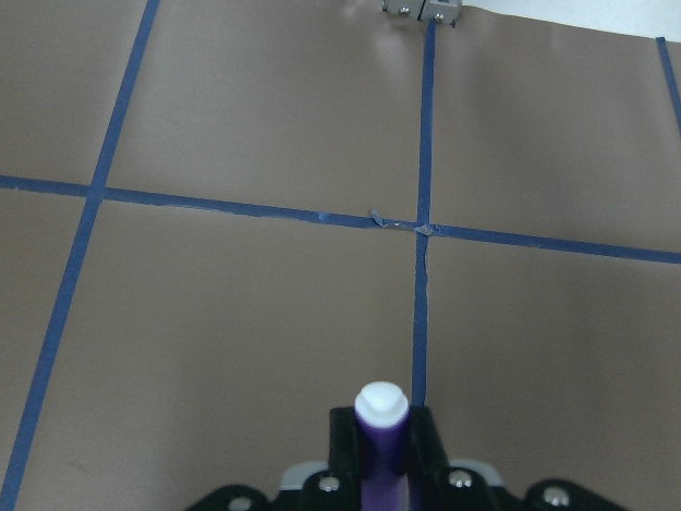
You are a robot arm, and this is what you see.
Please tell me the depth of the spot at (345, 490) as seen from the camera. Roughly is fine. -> 11 cm from the camera.
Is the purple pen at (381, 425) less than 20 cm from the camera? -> Yes.
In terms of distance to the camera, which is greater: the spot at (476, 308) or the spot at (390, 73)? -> The spot at (390, 73) is farther.
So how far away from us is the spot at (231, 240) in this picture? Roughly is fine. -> 37 cm or so.
